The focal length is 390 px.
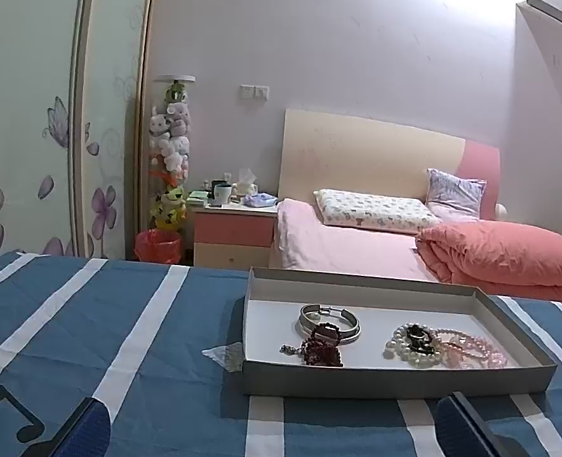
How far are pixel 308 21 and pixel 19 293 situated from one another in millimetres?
2295

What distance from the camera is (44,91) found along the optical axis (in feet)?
3.862

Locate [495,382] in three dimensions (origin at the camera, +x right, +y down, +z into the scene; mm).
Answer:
(208, 140, 314)

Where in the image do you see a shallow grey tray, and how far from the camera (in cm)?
(395,382), 30.4 cm

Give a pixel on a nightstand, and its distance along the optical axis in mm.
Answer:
[234, 233], 2150 mm

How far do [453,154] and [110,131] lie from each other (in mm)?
2050

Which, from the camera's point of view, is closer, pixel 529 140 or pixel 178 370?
pixel 178 370

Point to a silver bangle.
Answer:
(329, 317)

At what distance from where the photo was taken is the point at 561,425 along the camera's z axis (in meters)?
0.273

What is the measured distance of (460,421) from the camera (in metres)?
0.086

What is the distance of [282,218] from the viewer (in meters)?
2.106

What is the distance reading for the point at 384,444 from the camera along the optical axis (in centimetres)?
25.8

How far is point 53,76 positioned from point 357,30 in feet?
5.830

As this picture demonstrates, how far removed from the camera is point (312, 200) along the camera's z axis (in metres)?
2.386

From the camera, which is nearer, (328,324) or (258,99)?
(328,324)

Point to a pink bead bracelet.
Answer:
(472, 347)

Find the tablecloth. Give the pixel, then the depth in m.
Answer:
(148, 382), 0.301 m

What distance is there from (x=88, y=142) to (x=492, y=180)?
7.973ft

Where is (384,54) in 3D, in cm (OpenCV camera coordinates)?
(64.8, -111.7, 226.3)

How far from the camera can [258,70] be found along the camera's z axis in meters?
2.258

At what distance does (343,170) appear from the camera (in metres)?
2.362

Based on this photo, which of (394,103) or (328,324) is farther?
(394,103)

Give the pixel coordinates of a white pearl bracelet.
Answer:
(411, 347)
